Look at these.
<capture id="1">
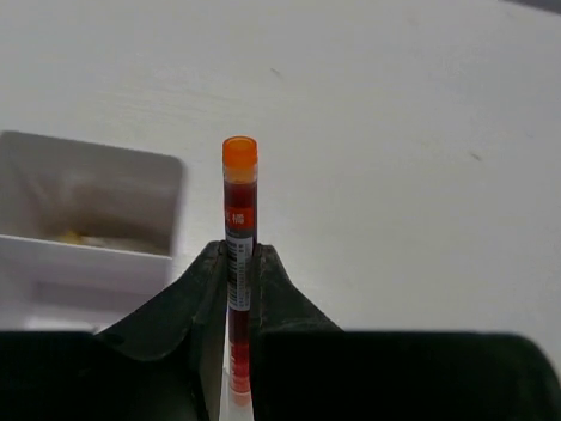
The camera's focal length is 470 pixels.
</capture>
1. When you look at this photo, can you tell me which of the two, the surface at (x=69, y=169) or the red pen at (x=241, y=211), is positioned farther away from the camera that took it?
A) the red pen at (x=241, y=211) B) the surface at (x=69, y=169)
B
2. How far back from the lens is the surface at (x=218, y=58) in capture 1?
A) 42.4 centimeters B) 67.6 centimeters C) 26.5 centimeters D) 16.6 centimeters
A
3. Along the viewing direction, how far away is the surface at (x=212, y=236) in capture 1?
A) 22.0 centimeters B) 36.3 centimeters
B
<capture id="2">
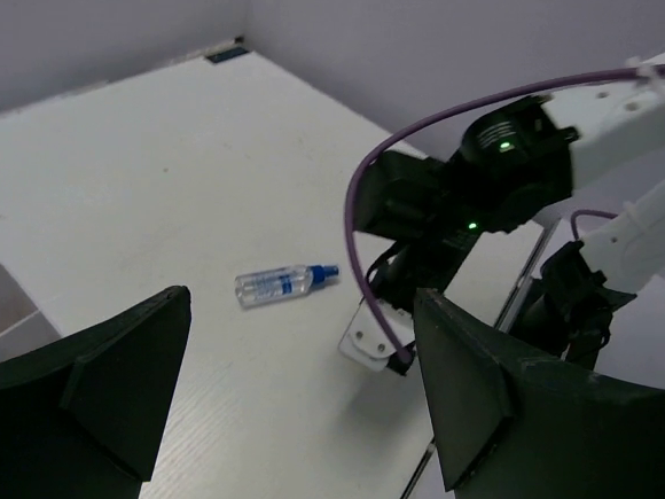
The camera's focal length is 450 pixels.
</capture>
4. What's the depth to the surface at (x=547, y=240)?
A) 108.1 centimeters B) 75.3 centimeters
B
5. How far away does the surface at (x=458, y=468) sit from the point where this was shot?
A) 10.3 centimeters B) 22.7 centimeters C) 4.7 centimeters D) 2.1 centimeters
A
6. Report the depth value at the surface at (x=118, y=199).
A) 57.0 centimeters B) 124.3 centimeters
A
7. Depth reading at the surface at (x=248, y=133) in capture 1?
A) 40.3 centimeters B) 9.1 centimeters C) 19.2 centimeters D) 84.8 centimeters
A
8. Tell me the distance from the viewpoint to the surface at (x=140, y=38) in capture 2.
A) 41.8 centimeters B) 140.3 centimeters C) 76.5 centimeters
C
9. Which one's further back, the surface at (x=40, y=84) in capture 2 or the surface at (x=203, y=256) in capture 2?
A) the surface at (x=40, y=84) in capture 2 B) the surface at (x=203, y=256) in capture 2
A
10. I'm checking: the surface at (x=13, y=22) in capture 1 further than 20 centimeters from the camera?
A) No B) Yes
B
